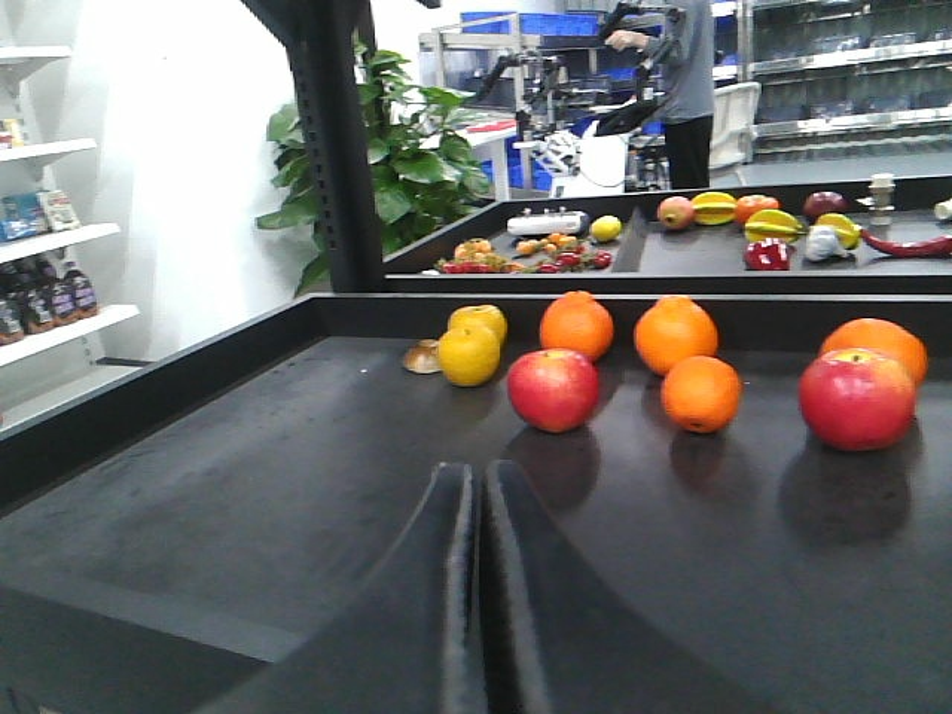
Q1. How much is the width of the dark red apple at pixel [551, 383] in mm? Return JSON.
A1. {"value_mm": 94}

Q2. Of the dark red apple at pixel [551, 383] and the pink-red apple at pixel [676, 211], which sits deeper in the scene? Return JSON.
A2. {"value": "pink-red apple"}

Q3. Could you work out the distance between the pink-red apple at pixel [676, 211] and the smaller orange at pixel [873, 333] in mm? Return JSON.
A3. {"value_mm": 902}

